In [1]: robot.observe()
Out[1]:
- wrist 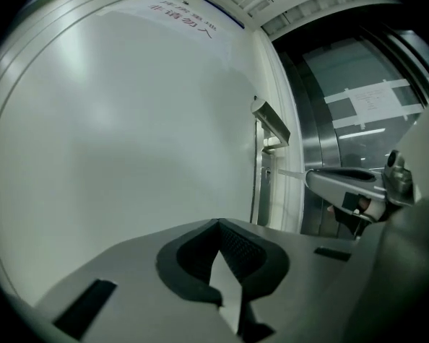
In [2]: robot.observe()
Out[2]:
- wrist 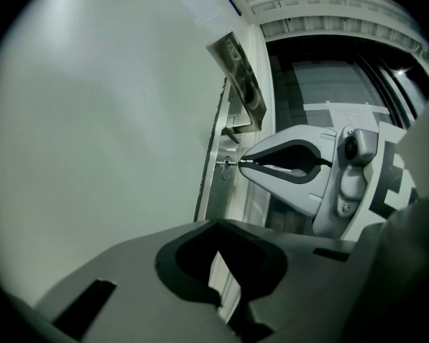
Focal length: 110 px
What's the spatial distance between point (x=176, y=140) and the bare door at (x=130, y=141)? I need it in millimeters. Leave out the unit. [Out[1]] 50
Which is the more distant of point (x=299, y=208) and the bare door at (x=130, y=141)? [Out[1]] point (x=299, y=208)
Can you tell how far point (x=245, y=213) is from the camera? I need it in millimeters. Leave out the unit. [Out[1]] 192
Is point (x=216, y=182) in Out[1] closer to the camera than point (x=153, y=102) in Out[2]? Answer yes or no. no
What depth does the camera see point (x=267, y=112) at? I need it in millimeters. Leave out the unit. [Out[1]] 129
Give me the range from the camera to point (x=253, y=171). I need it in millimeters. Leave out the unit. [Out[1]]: 214
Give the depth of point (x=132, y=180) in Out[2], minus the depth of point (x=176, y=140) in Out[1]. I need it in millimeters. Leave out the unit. -47
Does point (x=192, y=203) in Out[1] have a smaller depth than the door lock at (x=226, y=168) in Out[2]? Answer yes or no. yes
